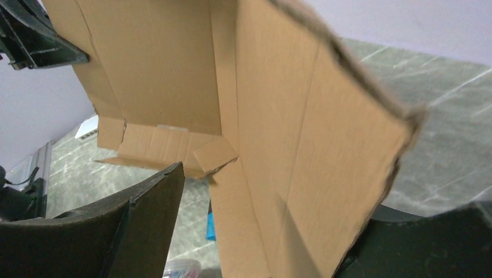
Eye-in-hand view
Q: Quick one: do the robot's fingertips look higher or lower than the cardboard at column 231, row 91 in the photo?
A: lower
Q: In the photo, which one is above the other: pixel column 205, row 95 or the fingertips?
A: pixel column 205, row 95
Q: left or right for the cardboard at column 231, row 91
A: left
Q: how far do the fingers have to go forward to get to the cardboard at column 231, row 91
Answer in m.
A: 0.196 m
